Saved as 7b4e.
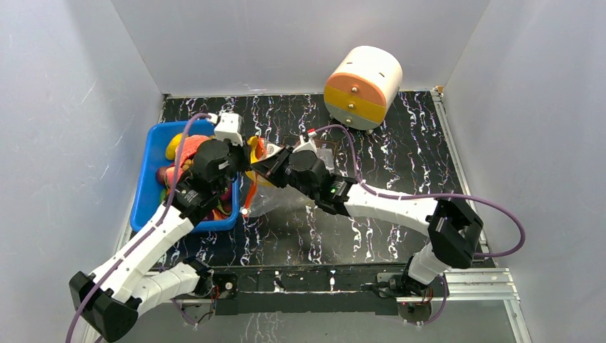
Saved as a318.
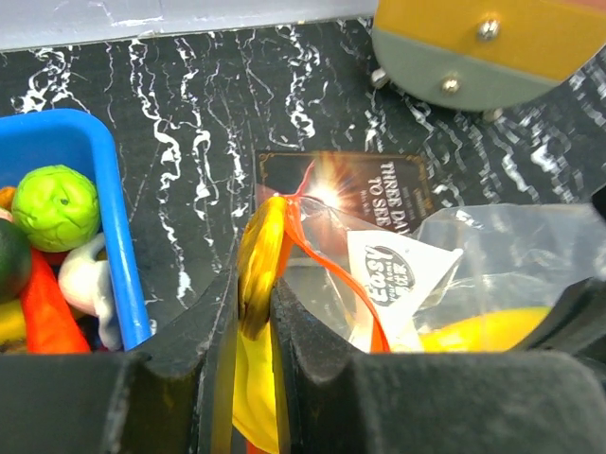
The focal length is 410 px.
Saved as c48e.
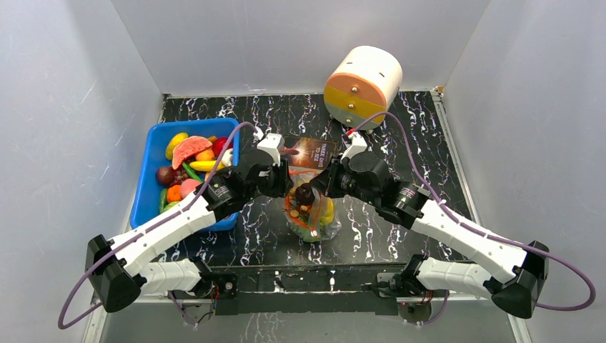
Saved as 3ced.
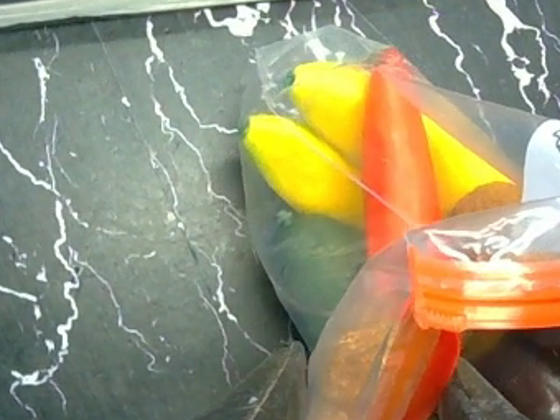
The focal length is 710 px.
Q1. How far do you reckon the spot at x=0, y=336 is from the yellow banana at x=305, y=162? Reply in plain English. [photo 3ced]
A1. approx 15 cm

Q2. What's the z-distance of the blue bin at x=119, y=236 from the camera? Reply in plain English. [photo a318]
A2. I'd estimate 28 cm.

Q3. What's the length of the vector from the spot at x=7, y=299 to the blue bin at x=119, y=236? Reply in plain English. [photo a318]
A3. The distance is about 9 cm.

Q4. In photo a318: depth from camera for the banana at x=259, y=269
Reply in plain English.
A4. I'd estimate 14 cm.

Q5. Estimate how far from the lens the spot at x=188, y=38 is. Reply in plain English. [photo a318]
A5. The camera is 55 cm from the spot at x=188, y=38.

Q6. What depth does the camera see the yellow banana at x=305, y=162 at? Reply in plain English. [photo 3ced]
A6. 27 cm, roughly.

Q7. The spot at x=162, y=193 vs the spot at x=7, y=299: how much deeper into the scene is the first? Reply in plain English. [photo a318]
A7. 17 cm, approximately.

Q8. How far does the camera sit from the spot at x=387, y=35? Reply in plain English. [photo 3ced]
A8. I'd estimate 35 cm.

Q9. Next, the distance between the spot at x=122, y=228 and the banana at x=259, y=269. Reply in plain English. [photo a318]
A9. I'd say 19 cm.

